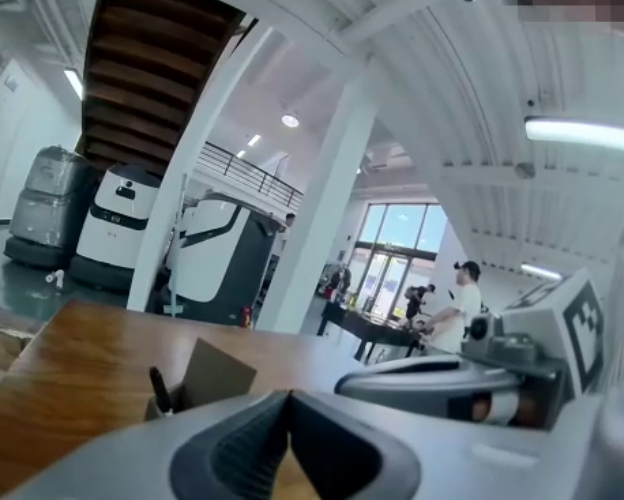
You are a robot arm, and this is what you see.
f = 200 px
<question>What is the depth value of the point at [290, 179]?
A. 24.5 feet
B. 34.5 feet</question>
<answer>A.</answer>
<question>Does the point at [307, 345] sit beyond the 3.5 feet mark from the camera?
A. Yes
B. No</question>
<answer>B.</answer>
<question>Say which is more distant from the camera: the point at [297, 278] or the point at [380, 141].
A. the point at [297, 278]
B. the point at [380, 141]</question>
<answer>B.</answer>
<question>Taking 12 feet as the threshold, is the point at [405, 170] beyond it from the camera?
A. No
B. Yes</question>
<answer>B.</answer>
<question>Which of the point at [448, 386] or the point at [185, 176] is the shorter distance from the camera?
A. the point at [448, 386]
B. the point at [185, 176]</question>
<answer>A.</answer>
<question>How much distance lies between the point at [297, 278] and the point at [405, 170], point to point?
A. 12.7 feet
B. 22.5 feet</question>
<answer>B.</answer>
